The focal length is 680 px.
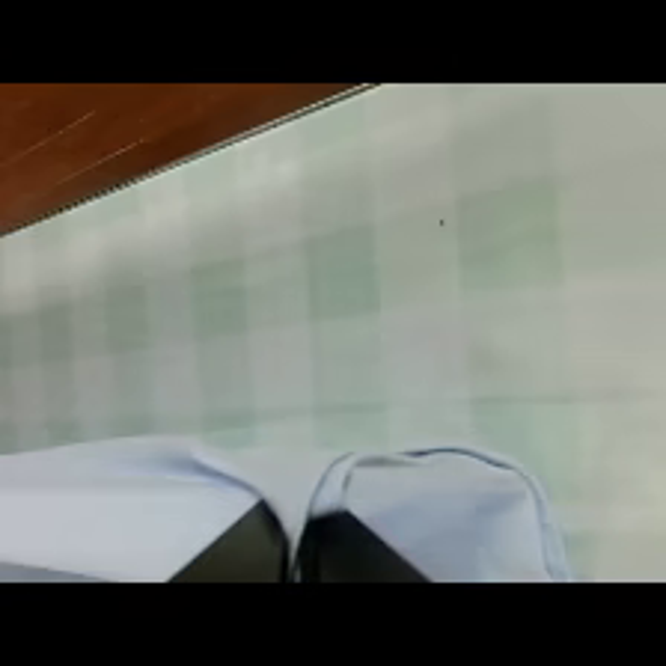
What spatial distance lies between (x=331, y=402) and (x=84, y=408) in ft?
0.68

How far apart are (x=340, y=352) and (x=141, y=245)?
0.16 m

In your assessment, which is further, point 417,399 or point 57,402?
point 57,402

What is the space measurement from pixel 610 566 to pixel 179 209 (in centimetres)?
27.9

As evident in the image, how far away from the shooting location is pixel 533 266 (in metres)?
0.26

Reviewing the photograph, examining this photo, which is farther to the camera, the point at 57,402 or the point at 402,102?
the point at 57,402

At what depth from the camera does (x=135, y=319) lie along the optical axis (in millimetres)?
414

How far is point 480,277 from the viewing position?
0.891 ft

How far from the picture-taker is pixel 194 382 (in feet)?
1.24

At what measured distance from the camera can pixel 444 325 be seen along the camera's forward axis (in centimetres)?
28.2

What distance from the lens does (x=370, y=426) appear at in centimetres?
30.8

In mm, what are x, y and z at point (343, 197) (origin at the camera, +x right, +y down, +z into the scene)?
(25, -80, 315)

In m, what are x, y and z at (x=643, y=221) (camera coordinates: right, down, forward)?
(0.122, -0.051, 0.235)

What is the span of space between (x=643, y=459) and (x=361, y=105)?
188mm

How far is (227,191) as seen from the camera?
362 mm

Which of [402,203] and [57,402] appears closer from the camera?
[402,203]

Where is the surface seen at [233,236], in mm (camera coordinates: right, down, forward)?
(-30, -71, 361)

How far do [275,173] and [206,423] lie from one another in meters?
0.14

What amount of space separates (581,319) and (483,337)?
0.123ft

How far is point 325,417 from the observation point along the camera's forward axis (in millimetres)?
321

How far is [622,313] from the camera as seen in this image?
0.24 meters
